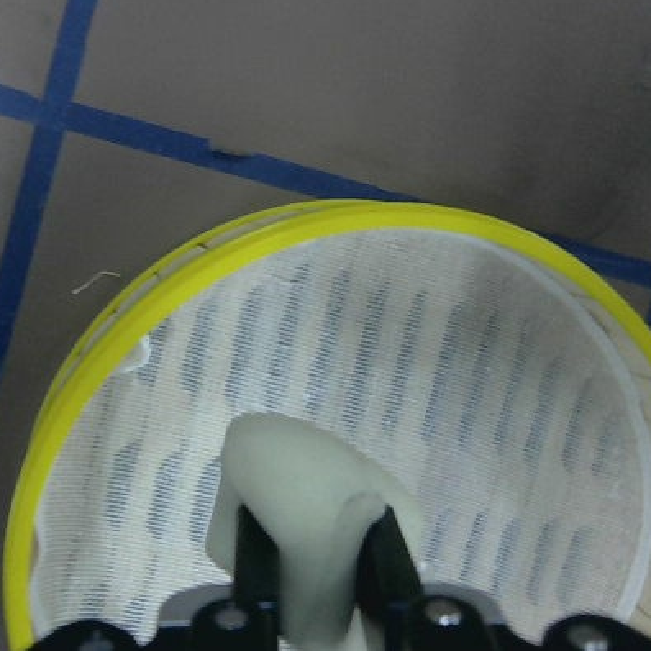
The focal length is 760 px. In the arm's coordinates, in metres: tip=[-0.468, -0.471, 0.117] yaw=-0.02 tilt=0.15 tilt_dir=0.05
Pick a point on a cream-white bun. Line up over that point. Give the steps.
Cream-white bun: pixel (302, 517)
Going straight down, the gripper lands at: (314, 553)
Offset right in the image ≈ -0.005 m
Offset up in the image ≈ 0.015 m
Image right, in the arm's axes = (cos(yaw), sin(yaw)) = (cos(-0.02), sin(-0.02)) = (1.000, -0.020)
Image up, in the arm's axes = (-sin(yaw), cos(yaw)) = (0.020, 1.000)
Move = offset right × image right + offset up × image up = -0.005 × (1.000, -0.020) + 0.015 × (0.020, 1.000) = (-0.005, 0.015) m
Goal = tip + move = (-0.468, -0.471) + (-0.005, 0.015) = (-0.473, -0.456) m
Length of the move = √((-0.005)² + 0.015²) = 0.016 m
Lined up already (within 0.02 m)? 0.016 < 0.02, so yes
